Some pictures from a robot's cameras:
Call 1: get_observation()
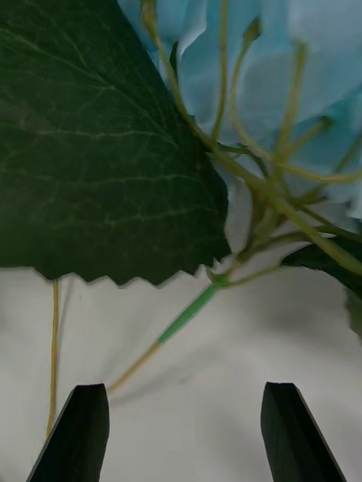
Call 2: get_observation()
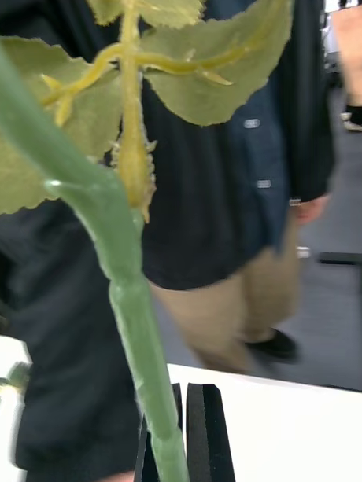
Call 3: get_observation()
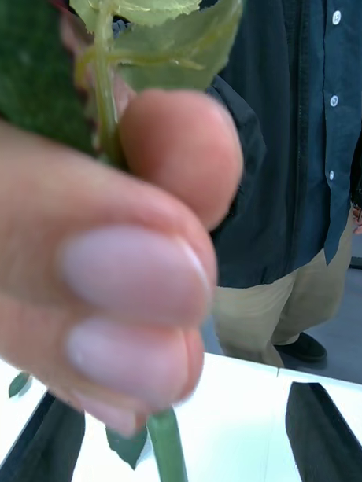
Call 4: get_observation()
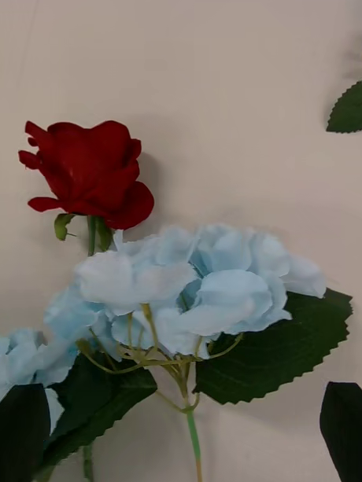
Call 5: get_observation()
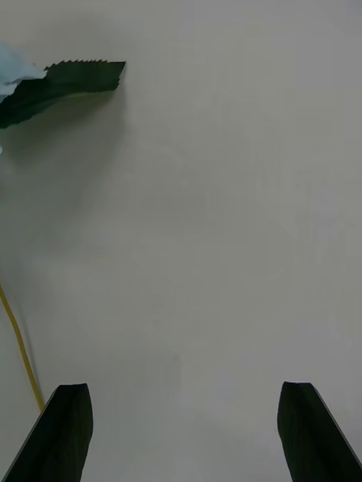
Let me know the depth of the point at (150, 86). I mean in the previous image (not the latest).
~257 millimetres.
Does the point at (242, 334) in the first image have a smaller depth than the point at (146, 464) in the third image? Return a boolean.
True
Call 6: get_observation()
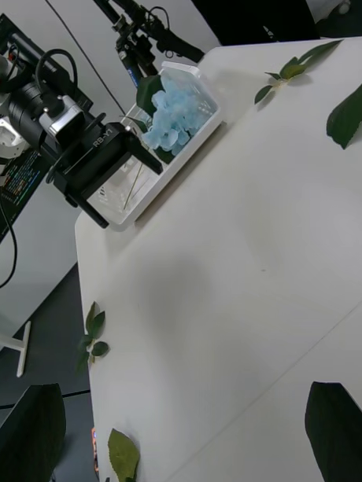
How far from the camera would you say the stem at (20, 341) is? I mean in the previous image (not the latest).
~227 millimetres.
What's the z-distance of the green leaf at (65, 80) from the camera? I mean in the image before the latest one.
~198 millimetres.
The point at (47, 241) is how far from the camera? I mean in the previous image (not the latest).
~222 millimetres.
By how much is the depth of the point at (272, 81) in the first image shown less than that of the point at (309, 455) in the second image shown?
267 millimetres.
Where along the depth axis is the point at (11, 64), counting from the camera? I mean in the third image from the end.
~313 millimetres.
